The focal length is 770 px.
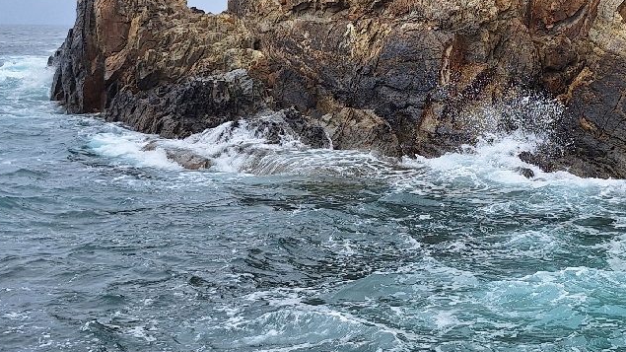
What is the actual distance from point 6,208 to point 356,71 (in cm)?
1106

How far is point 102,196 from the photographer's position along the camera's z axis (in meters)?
20.4

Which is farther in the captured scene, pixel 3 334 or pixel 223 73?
pixel 223 73

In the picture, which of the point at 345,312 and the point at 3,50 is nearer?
the point at 345,312

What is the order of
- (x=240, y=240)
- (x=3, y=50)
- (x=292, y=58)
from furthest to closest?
1. (x=3, y=50)
2. (x=292, y=58)
3. (x=240, y=240)

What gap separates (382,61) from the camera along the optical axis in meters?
24.3

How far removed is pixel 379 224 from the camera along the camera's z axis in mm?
17429

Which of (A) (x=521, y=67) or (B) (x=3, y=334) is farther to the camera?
(A) (x=521, y=67)

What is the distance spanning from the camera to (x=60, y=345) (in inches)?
477

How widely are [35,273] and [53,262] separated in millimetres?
582

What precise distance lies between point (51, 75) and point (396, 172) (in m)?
31.8

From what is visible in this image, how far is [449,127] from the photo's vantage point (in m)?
23.1

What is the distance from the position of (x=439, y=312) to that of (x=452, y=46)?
12697 mm

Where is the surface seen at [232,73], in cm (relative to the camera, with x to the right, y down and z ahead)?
(-278, -365, 2724)

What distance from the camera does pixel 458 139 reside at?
23.0m

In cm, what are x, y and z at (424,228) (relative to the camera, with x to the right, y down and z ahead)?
(252, 114, 1714)

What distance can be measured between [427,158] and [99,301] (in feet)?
38.8

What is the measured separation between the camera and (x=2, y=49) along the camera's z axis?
8155 centimetres

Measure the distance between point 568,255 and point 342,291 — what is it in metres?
4.70

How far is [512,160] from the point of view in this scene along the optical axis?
22.1 meters

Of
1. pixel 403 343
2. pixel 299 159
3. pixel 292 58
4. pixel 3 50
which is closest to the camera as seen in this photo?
pixel 403 343

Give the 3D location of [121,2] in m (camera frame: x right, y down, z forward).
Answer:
(-7.52, -6.96, 31.00)

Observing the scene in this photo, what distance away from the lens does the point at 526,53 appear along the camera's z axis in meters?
23.5
